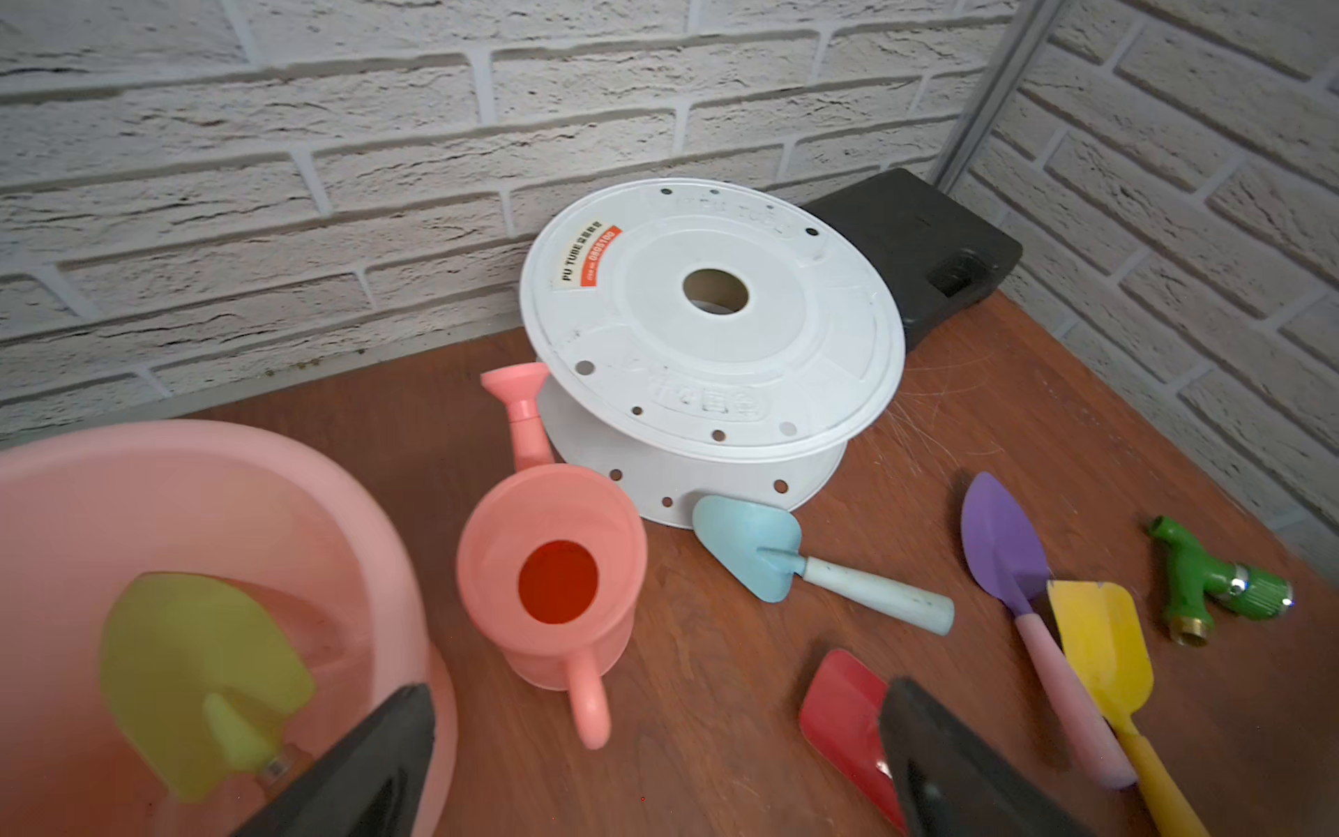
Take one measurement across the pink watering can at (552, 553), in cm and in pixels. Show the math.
Actual size ≈ 9.3 cm
Opposite edges: (460, 541), (645, 566)
Apparent size = sqrt((645 - 460)^2 + (566 - 541)^2) = 187 px
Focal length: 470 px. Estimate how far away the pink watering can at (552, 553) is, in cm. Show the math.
Depth = focal length * actual size / apparent size = 470 * 9.3 / 187 = 23.4 cm
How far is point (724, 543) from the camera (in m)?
0.36
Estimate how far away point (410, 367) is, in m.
0.43
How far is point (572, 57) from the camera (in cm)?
35.5
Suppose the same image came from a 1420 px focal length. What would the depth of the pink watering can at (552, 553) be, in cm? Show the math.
Depth = focal length * actual size / apparent size = 1420 * 9.3 / 187 = 70.6 cm
